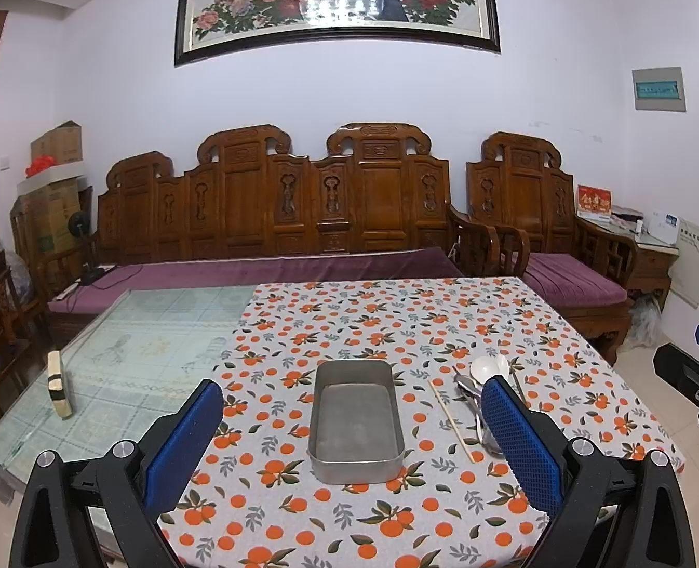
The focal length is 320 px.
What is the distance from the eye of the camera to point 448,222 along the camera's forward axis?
1.525 meters

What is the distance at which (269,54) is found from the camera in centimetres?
132.7

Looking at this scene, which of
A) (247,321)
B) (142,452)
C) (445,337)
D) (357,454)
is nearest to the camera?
(142,452)

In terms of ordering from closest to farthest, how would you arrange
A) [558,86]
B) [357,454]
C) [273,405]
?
[357,454] → [273,405] → [558,86]

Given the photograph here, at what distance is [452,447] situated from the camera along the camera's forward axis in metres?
0.404

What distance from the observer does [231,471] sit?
36.9 centimetres

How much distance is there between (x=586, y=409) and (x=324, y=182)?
1435mm

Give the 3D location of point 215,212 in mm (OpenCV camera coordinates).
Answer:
(-706, -381, 1556)

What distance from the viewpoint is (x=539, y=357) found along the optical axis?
573 millimetres

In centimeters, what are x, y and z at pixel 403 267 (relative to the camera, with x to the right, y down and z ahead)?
(22.9, -6.9, 134.7)

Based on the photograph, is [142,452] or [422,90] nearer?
[142,452]

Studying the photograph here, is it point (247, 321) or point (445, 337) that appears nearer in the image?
point (445, 337)

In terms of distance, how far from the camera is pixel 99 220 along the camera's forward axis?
5.093ft

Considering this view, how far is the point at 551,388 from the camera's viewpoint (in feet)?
1.600

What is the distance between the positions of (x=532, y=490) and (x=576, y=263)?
1.705 m

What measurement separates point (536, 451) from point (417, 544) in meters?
0.322

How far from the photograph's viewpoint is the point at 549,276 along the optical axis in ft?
3.849

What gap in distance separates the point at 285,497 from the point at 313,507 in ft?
0.131

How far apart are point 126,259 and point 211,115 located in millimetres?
981

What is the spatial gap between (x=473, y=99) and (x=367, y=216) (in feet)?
2.879

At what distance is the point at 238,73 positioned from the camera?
1.361 m

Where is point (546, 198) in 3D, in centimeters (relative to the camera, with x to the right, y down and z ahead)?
(109.8, -48.3, 150.1)
